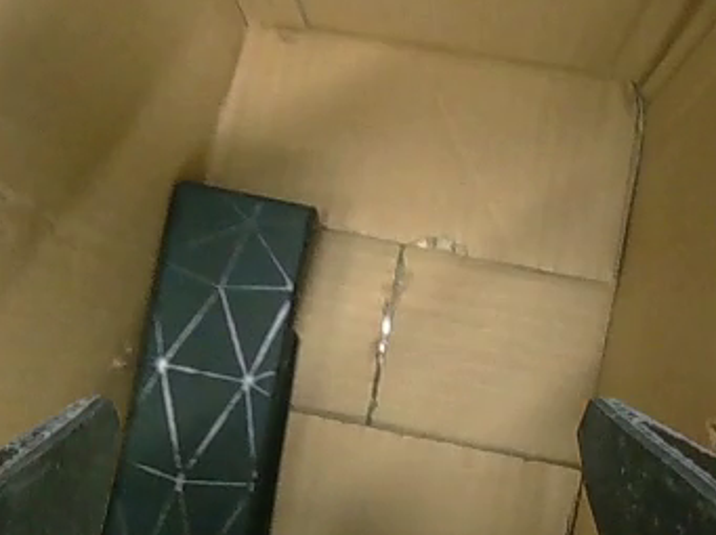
> Of the two, the point at (93, 508) and the point at (460, 97), which one is farther back?
(A) the point at (460, 97)
(B) the point at (93, 508)
A
> Which object has the greater depth, the point at (47, 483) or the point at (635, 393)?
(A) the point at (635, 393)
(B) the point at (47, 483)
A
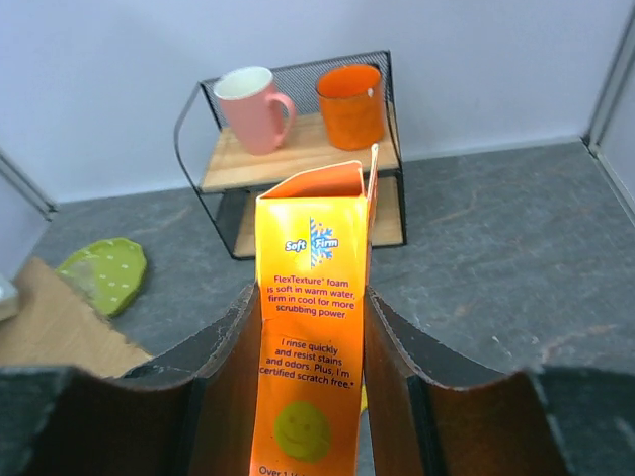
> Of the two, the point at (180, 204) and the point at (205, 85), which one is farther back?
(A) the point at (180, 204)
(B) the point at (205, 85)
A
> Which object has the greater depth, the point at (433, 193) or the point at (222, 429)?
(A) the point at (433, 193)
(B) the point at (222, 429)
A
